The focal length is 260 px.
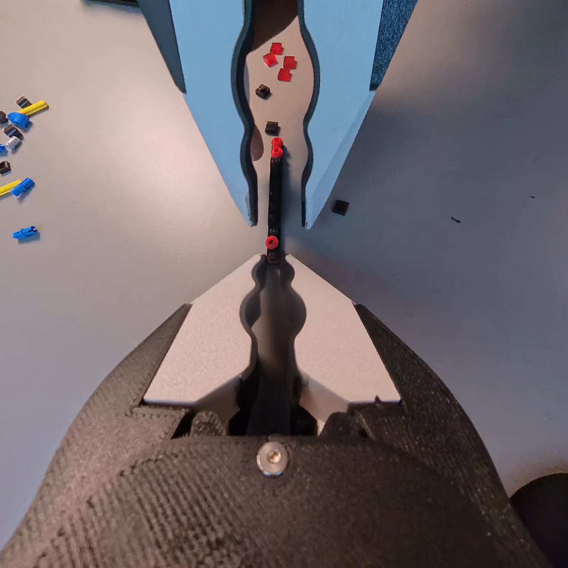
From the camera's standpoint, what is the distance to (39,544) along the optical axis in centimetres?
4.2

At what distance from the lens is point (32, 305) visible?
158 millimetres

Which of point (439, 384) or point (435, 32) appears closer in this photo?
point (439, 384)

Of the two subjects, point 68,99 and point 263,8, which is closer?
point 263,8

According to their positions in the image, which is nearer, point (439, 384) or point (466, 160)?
point (439, 384)

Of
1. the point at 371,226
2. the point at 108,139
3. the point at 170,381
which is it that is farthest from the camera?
the point at 108,139

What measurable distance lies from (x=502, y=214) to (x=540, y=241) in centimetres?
2.3

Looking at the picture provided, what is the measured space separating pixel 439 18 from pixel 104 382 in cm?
31.0

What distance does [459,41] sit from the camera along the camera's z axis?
0.629 ft

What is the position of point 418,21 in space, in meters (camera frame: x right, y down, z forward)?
(0.102, -0.200, 0.200)

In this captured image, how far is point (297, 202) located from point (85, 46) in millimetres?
250

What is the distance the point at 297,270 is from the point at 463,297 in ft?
0.312

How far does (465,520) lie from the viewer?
0.146 feet

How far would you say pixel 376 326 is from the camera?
88mm

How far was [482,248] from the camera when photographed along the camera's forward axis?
15.0cm

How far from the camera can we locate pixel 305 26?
0.281ft

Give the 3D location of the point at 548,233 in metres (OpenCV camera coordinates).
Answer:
(0.146, -0.028, 0.149)

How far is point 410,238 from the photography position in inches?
6.08

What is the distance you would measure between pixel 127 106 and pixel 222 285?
0.642 feet

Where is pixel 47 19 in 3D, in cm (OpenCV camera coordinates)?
(-22.6, -25.2, 23.5)

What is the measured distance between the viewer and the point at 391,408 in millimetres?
65

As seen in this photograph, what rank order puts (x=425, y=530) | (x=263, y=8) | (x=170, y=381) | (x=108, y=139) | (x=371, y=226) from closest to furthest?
(x=425, y=530), (x=170, y=381), (x=263, y=8), (x=371, y=226), (x=108, y=139)

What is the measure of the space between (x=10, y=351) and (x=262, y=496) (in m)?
0.193
